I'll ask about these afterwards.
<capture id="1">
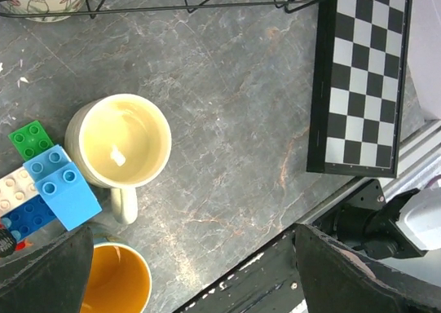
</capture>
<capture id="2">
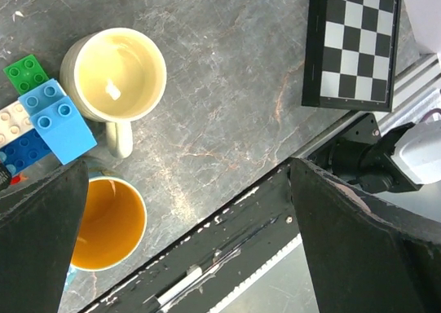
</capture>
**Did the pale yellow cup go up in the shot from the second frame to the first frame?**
No.

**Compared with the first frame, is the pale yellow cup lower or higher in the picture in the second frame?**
Higher.

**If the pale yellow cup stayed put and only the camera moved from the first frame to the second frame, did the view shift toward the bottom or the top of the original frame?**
The bottom.

